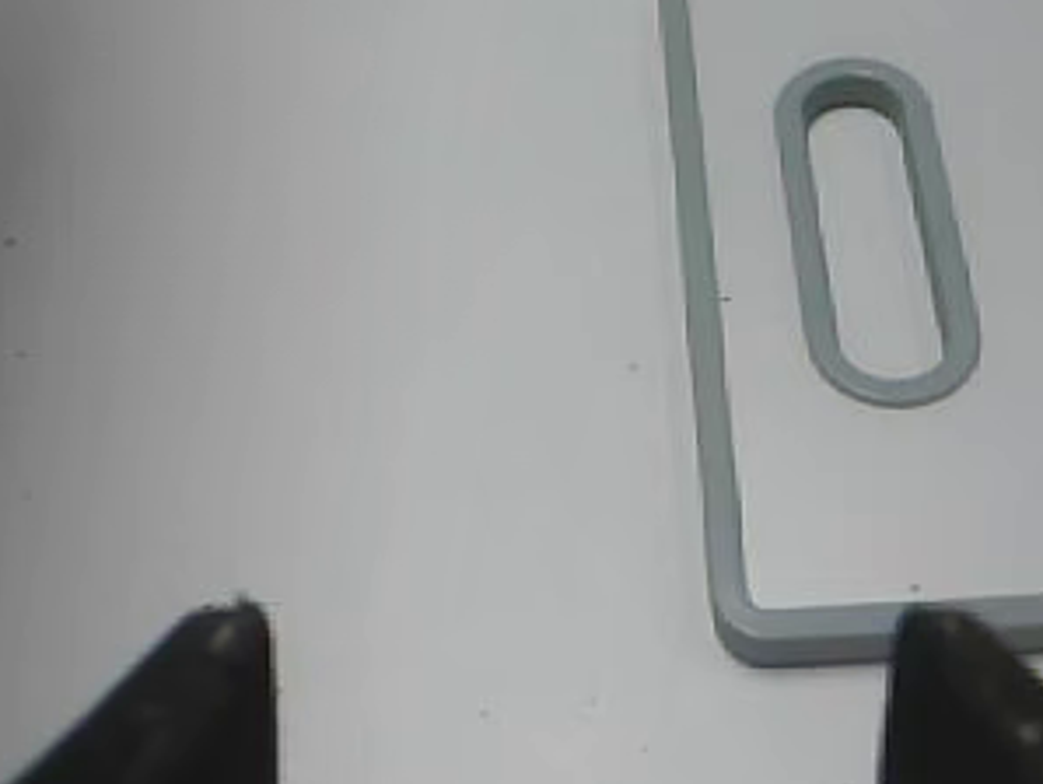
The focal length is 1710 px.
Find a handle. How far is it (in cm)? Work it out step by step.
Location: (852, 85)
Endpoints: (792, 248), (953, 218)
Apparent span = √((953 - 792)² + (248 - 218)²) = 164 px
Physical span ≈ 4.0 cm
Distance from the camera = focal length × physical span / apparent span = 1710 × 4.0 / 164 = 41.7 cm
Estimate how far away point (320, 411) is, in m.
0.406
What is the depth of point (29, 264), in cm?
44.2
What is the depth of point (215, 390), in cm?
41.2
